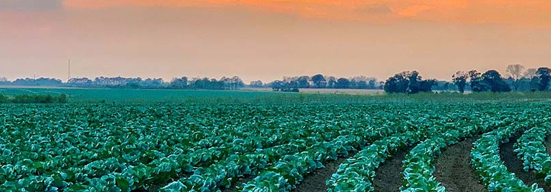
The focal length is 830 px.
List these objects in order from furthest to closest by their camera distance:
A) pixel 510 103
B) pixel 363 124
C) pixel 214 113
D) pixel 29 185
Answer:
pixel 510 103 > pixel 214 113 > pixel 363 124 > pixel 29 185

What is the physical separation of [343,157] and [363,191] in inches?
337

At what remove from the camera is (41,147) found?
22253 millimetres

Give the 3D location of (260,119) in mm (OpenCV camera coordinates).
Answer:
(-706, 1111, 39677)

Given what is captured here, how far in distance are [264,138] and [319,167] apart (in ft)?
20.6

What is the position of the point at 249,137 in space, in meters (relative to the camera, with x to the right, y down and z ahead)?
(-0.79, 1.26, 25.71)

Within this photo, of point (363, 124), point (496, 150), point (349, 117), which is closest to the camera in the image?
point (496, 150)

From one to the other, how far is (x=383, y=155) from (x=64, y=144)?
8.79 m

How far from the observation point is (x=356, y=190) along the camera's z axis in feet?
43.8

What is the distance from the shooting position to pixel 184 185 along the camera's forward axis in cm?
1423

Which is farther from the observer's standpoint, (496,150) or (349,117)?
(349,117)

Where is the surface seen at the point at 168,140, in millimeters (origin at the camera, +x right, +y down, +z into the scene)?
(-3100, 1300, 24662)

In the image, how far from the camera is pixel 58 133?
92.0ft

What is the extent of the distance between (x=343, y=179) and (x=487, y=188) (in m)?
2.99

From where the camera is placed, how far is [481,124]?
31.6 meters

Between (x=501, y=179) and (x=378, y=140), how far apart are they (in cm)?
1055

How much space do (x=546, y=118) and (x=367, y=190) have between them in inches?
959

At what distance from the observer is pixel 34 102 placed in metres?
78.4

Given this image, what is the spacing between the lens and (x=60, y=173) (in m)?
15.6

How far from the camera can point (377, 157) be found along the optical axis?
20157 millimetres

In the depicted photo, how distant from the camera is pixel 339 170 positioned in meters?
16.6

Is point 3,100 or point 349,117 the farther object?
point 3,100

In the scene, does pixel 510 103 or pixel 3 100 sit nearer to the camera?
pixel 510 103
